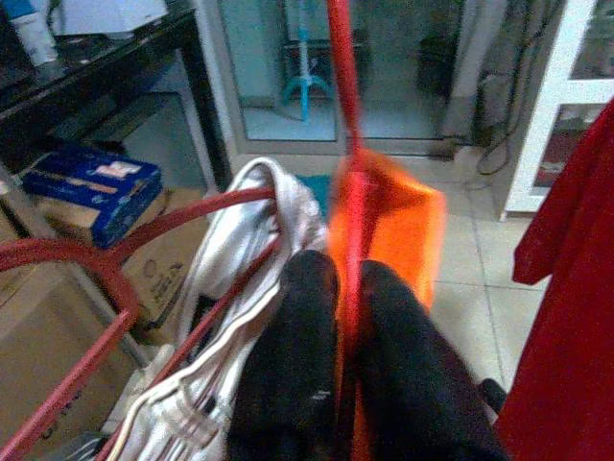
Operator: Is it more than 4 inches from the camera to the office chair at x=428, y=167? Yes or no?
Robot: I can't see the office chair here.
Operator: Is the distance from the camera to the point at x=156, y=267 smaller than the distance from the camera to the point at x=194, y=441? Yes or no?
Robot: no
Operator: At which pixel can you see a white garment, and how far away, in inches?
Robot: x=250, y=289, 8.9 inches
